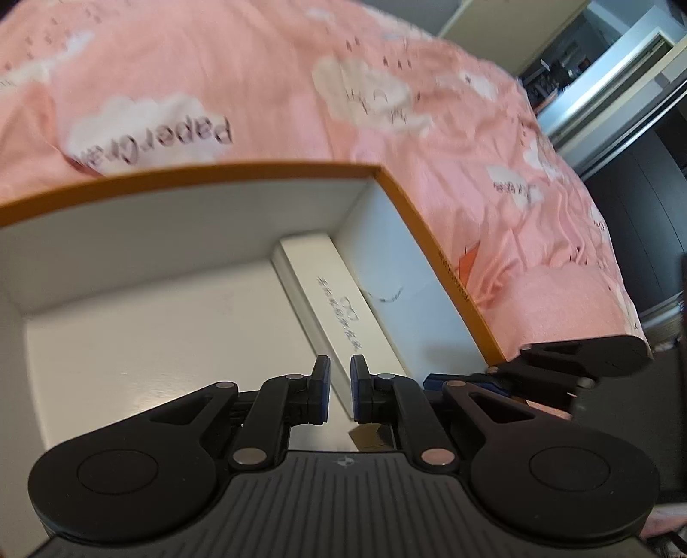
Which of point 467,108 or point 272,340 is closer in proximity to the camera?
point 272,340

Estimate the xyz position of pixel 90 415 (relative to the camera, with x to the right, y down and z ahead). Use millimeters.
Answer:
(-178, 90, 158)

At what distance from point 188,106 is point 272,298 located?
7.78 inches

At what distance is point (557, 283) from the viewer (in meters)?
0.30

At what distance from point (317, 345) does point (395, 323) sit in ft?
0.23

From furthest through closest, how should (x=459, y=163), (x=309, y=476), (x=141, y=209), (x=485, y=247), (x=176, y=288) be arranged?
(x=459, y=163)
(x=485, y=247)
(x=176, y=288)
(x=141, y=209)
(x=309, y=476)

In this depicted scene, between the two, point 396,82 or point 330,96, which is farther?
point 396,82

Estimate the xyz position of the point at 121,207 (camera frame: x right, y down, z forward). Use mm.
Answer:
(-126, -45, 145)

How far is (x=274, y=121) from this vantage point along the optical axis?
11.13 inches

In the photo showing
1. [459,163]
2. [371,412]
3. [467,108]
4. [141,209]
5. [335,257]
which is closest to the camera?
[371,412]

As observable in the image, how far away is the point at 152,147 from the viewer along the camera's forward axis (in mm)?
228

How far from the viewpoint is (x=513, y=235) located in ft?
1.22

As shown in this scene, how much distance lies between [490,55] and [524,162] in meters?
1.73

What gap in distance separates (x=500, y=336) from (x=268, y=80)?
0.35 metres

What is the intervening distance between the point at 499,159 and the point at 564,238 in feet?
0.61

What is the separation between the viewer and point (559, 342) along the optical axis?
16.2 cm

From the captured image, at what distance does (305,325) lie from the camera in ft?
0.88

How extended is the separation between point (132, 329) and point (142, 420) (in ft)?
0.58

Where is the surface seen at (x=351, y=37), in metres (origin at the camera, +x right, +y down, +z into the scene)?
(0.012, -0.421, 0.419)

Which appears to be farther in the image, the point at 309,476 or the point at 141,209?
the point at 141,209

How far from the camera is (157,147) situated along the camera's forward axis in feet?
0.75

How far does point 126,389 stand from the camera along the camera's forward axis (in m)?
0.18

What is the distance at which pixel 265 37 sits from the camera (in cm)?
28.0
